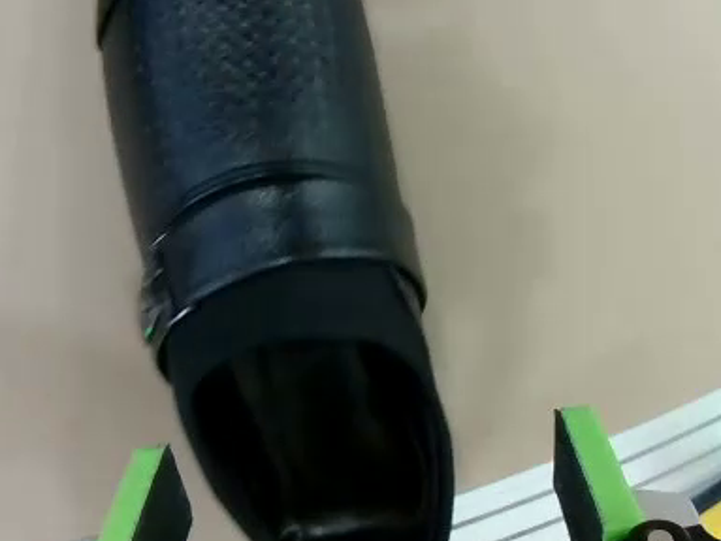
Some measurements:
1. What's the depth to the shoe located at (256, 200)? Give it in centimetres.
It's roughly 15.9 cm from the lens.
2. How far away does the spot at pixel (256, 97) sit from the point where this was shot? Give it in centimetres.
Somewhere near 16.5 cm.
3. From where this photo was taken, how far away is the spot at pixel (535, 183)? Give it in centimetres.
I'd say 25.0 cm.
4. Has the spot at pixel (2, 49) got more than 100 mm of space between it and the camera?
yes
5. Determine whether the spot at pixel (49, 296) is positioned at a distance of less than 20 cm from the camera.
no
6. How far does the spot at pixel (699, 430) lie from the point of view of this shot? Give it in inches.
Estimated at 18.6 in.
